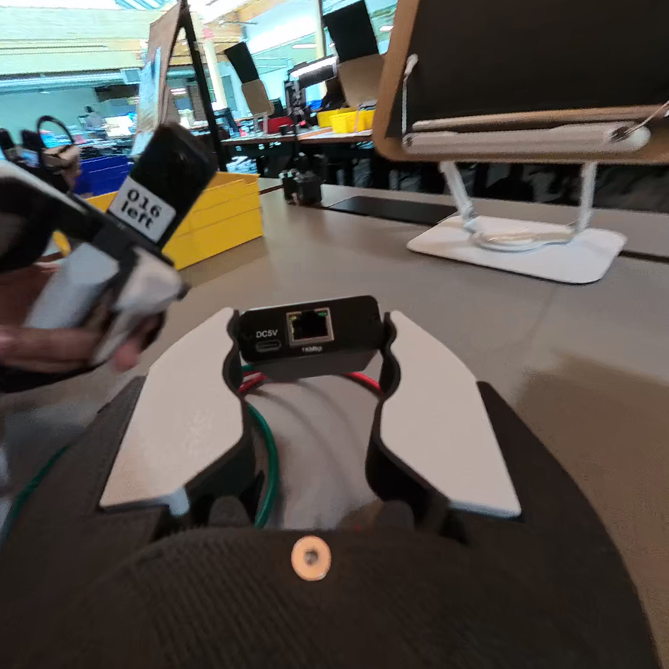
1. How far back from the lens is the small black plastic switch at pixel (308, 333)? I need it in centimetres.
12.1 centimetres
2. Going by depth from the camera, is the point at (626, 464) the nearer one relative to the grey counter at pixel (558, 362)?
yes
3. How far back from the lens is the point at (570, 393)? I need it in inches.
9.7 inches
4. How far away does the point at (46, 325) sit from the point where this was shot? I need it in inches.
6.9 inches
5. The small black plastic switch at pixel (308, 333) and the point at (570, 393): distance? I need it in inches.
8.6 inches
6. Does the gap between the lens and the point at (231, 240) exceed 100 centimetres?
no
